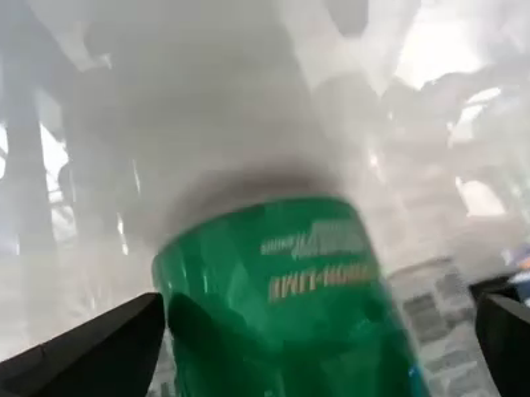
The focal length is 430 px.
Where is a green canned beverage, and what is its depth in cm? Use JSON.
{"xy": [295, 363], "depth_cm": 9.1}
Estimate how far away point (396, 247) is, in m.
0.215
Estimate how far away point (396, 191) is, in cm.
14.4
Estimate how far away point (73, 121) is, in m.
0.073
